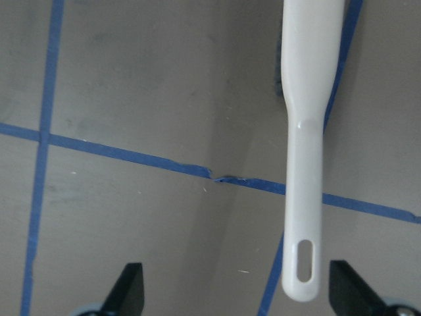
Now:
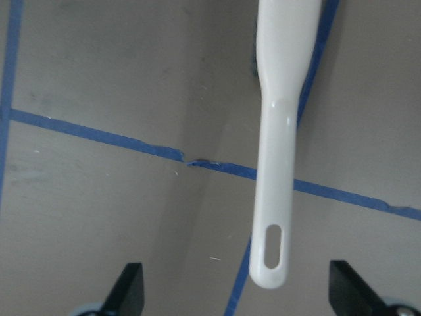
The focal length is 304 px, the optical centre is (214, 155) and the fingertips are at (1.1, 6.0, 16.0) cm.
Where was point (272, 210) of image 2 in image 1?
[302, 226]
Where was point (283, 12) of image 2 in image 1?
[306, 38]
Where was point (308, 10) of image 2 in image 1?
[330, 35]
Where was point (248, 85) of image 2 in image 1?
[272, 104]
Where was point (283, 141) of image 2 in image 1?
[311, 159]
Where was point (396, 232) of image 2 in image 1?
out of view
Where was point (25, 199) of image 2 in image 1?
[63, 218]
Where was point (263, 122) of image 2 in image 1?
[290, 142]
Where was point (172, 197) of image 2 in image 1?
[200, 213]
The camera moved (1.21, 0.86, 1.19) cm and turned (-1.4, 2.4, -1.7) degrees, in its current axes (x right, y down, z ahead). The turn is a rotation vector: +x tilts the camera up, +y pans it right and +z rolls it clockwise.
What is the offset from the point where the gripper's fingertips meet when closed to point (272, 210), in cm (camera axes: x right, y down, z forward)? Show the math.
Same point in image 1: (302, 226)
Lens distortion: small
Corrected for the turn = (302, 226) rotated by (1.4, -2.4, 1.7) degrees = (286, 220)
Disparity in x = 286 - 272 = 14 px
Pixels from centre = 286 - 214 = 72 px
Depth = (focal length * move right - pixels from centre * move ahead) / disparity = (304 * 1.21 - 72 * 1.19) / 14 = (367.84 - 85.68) / 14 = 282.16 / 14 = 20.2 cm
Right of the camera = (x - centre x) * depth / focal length = (272 - 214) * 20.2 / 304 = 3.9 cm
Down from the camera = (y - centre y) * depth / focal length = (210 - 155) * 20.2 / 304 = 3.7 cm
Offset = (right, down, depth) - fingertips = (3.9, 3.7, 20.2) - (1.1, 6.0, 16.0) = (2.8, -2.3, 4.2) cm
Between the fingers? no
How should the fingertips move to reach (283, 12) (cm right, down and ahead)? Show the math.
Same point in image 1: (306, 38)
Lens distortion: small
Corrected for the turn = (306, 38) rotated by (1.4, -2.4, 1.7) degrees = (297, 33)
Disparity in y = 33 - 12 = 21 px
Pixels from centre = 33 - 155 = -122 px
Depth = (focal length * move down - pixels from centre * move ahead) / disparity = (304 * 0.86 - (-122) * 1.19) / 21 = (261.44 - (-145.18)) / 21 = 406.62 / 21 = 19.4 cm
Right of the camera = (x - centre x) * depth / focal length = (283 - 214) * 19.4 / 304 = 4.4 cm
Down from the camera = (y - centre y) * depth / focal length = (12 - 155) * 19.4 / 304 = -9.1 cm
Offset = (right, down, depth) - fingertips = (4.4, -9.1, 19.4) - (1.1, 6.0, 16.0) = (3.3, -15.1, 3.4) cm
Between the fingers? no
